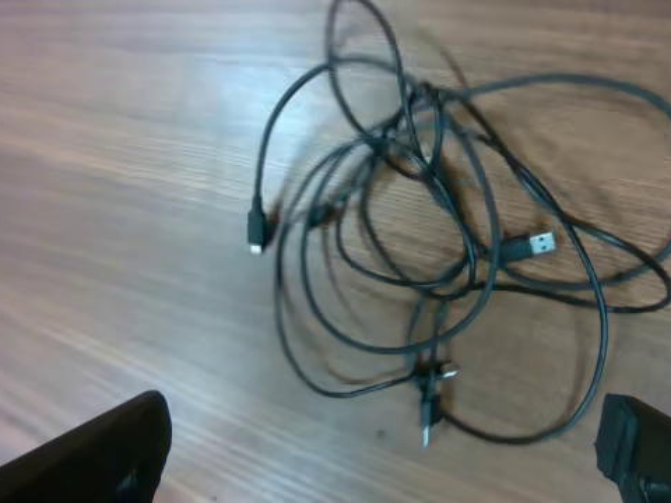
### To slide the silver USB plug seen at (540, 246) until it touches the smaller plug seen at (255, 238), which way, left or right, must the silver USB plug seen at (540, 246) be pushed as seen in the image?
Left.

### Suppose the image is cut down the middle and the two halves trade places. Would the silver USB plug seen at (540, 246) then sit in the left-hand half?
Yes.

